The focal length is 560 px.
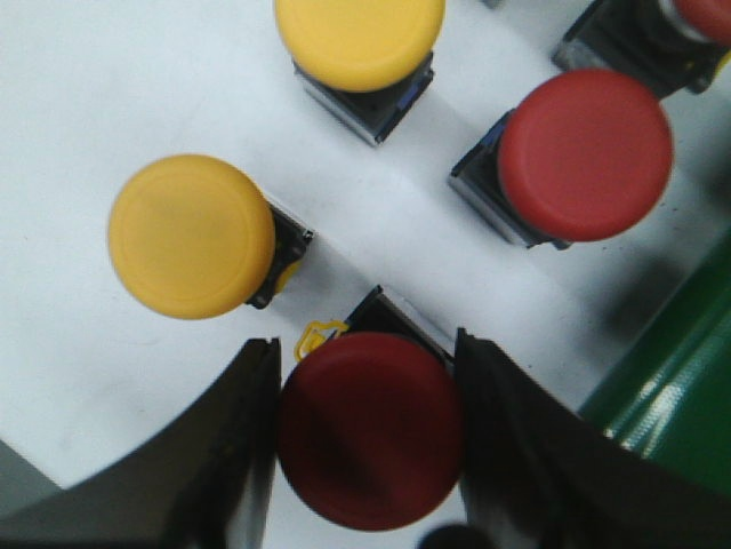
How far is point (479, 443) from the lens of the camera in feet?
0.345

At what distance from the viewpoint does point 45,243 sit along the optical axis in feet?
0.667

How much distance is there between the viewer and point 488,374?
10.4 centimetres

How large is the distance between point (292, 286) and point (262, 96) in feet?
0.227

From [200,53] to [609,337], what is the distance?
7.01 inches

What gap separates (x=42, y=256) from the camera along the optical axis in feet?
0.667

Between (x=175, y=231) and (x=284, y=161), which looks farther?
(x=284, y=161)

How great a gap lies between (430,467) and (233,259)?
2.42 inches

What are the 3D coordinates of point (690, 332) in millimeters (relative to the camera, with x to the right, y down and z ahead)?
(77, 20, 135)

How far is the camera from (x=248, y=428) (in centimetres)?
8.9

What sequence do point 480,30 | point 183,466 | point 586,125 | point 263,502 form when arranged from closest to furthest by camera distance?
point 183,466 < point 263,502 < point 586,125 < point 480,30

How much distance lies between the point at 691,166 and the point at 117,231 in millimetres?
188

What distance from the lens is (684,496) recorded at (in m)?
0.066

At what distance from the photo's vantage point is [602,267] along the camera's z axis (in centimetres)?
20.1

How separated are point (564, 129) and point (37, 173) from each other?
0.180m

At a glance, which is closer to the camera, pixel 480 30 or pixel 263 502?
pixel 263 502

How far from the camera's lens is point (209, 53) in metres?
0.201

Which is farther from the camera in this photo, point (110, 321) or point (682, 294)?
point (110, 321)

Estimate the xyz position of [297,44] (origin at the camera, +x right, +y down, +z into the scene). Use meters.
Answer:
(-0.016, -0.046, 0.126)

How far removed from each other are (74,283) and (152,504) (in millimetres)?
164

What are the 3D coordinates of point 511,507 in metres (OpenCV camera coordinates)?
(0.022, 0.040, 0.087)

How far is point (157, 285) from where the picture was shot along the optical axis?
0.421 feet

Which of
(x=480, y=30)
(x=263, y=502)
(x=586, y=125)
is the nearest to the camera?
(x=263, y=502)
